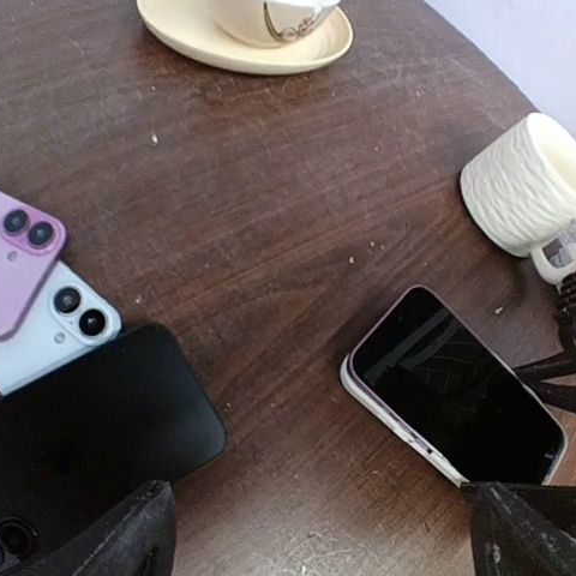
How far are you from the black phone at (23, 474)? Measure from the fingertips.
Roughly 5.5 inches.
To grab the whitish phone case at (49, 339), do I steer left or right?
Looks like left.
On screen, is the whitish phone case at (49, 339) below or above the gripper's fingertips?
In the camera image, the whitish phone case at (49, 339) is above the gripper's fingertips.
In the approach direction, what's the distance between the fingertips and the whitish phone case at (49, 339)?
Still 3.0 inches.
